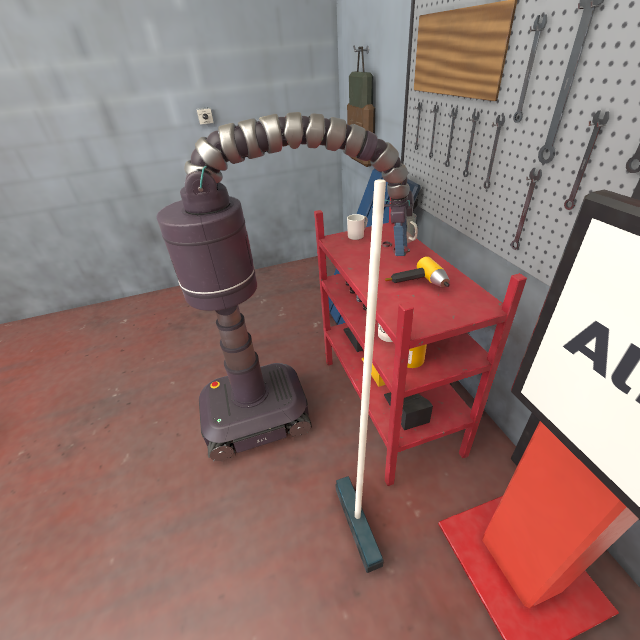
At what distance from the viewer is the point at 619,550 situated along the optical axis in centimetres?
130.1

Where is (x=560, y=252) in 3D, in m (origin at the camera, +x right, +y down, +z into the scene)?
(0.816, -0.229, 1.213)

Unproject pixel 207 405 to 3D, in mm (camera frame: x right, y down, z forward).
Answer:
(-564, 428, 1792)

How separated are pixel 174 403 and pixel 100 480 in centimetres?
50.2

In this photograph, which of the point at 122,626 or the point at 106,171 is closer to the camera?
the point at 122,626

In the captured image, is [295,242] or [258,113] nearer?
[258,113]

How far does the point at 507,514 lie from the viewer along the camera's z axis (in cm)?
118.7

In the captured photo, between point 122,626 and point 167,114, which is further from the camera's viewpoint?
point 167,114

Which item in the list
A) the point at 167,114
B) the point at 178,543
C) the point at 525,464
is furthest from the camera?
the point at 167,114

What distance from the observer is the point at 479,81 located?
4.419 feet

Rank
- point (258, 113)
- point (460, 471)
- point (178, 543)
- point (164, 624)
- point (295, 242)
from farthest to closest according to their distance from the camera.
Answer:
point (295, 242) > point (258, 113) > point (460, 471) > point (178, 543) > point (164, 624)

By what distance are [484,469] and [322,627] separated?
925mm

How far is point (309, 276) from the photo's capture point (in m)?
3.11

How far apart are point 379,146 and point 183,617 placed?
1.78 m

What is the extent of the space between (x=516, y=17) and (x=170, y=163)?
2243 mm

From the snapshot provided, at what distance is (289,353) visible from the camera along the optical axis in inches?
92.32

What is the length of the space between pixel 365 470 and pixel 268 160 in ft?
7.63

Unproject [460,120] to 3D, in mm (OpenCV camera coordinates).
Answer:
(594, -843, 1512)

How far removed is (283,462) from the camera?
173.1cm

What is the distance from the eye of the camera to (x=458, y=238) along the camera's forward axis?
174.8 cm

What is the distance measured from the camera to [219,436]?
1675 millimetres

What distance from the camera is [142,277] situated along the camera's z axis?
299.7cm

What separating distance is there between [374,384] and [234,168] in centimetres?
201.5
